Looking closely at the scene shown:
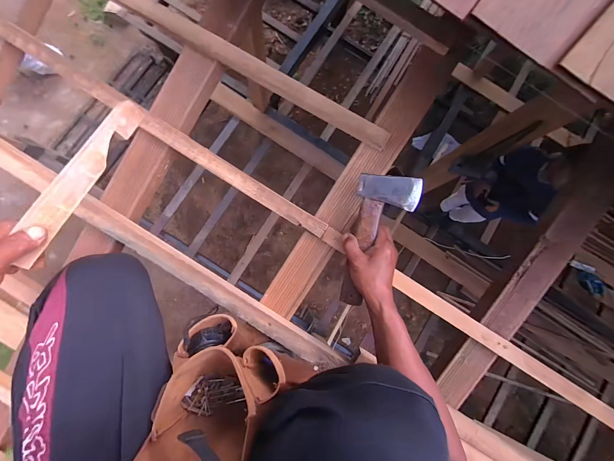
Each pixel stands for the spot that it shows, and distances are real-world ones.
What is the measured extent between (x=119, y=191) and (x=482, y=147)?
1.667 m

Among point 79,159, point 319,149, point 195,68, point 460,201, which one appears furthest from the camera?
point 319,149

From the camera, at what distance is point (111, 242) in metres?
0.566

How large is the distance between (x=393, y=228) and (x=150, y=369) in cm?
259.7

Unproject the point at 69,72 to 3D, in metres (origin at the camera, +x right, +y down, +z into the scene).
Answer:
(-0.422, -0.281, 0.515)

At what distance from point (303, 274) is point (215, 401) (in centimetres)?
26.5

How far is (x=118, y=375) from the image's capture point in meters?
0.384

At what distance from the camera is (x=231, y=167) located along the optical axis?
52.5cm

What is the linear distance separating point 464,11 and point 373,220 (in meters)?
0.286

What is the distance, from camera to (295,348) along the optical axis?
21.63 inches

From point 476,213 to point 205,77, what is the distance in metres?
2.614

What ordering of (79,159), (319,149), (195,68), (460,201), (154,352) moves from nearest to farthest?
1. (79,159)
2. (154,352)
3. (195,68)
4. (460,201)
5. (319,149)

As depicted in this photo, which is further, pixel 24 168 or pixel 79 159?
pixel 24 168

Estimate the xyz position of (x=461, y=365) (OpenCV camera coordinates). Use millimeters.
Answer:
(302, 263, 566)

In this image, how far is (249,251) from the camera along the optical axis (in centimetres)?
292.1

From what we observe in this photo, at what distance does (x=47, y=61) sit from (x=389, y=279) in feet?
2.336

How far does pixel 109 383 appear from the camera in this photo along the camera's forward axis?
379 millimetres

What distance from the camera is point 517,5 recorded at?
23.7 centimetres

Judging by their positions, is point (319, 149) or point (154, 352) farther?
point (319, 149)

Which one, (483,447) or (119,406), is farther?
(483,447)

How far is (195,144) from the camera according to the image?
0.520m

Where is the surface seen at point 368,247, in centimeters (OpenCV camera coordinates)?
(10.1, 2.9, 47.6)

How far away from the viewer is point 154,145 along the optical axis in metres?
0.542
